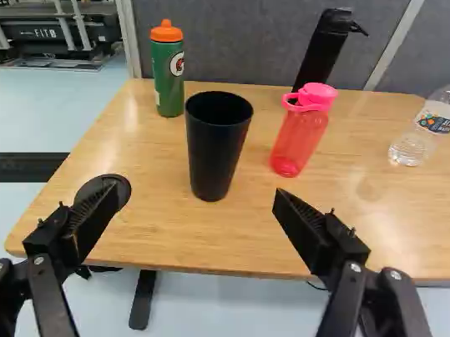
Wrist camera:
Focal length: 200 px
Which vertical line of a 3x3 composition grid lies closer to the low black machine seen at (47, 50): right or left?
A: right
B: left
B
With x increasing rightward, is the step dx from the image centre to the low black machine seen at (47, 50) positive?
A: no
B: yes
A
